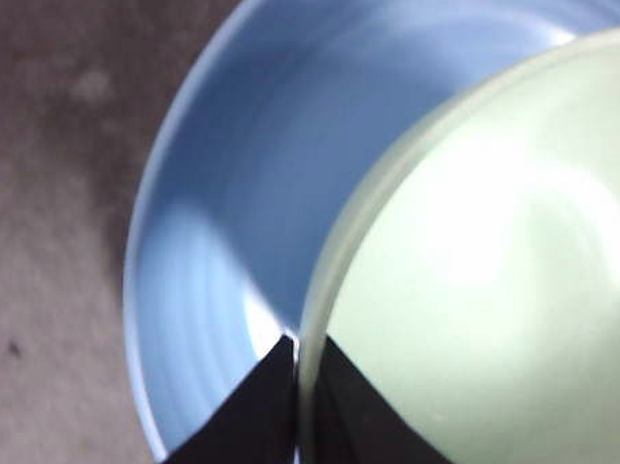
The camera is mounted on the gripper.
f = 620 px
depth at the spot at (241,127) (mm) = 150
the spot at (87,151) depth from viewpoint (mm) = 153
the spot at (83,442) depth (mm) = 172
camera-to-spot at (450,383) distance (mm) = 172
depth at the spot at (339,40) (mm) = 155
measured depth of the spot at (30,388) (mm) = 164
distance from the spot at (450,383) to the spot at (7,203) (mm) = 124
